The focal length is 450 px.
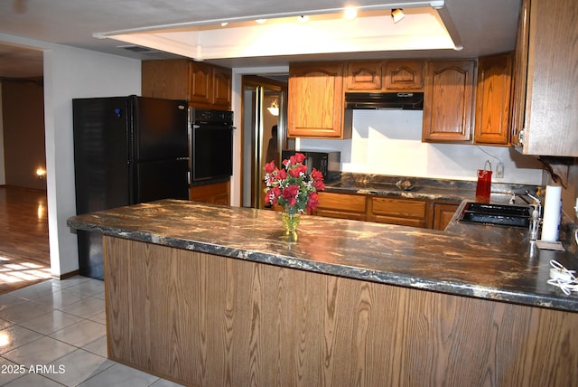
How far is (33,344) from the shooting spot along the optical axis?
3.03 metres

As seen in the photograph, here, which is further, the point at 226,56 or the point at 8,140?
the point at 8,140

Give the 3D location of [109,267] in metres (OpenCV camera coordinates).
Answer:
(-1.11, 0.46, 2.79)

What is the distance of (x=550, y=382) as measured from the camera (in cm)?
180

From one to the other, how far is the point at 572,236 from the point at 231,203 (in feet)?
12.9

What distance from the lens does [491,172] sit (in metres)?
4.32

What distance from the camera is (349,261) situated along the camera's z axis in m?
1.94

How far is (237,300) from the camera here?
7.77 feet

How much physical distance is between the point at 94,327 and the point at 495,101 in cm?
374

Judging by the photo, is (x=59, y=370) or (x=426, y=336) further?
(x=59, y=370)

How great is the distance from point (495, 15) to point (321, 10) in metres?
1.04

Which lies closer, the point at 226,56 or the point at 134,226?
the point at 134,226

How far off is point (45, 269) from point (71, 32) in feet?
7.81

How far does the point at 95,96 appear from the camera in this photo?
14.9 ft

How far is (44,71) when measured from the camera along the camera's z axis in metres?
4.19

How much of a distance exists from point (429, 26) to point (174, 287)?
2.87m

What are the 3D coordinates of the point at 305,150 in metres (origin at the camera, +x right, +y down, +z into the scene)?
(0.19, -0.49, 5.10)

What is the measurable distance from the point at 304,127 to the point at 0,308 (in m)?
3.18

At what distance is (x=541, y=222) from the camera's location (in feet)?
8.89

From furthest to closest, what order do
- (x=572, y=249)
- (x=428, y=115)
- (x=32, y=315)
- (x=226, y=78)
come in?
(x=226, y=78), (x=428, y=115), (x=32, y=315), (x=572, y=249)

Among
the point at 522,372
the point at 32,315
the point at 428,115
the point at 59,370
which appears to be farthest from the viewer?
the point at 428,115

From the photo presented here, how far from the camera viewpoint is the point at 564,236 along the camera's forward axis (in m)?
2.49

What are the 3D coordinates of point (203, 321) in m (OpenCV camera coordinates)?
(-0.47, 0.70, 2.47)
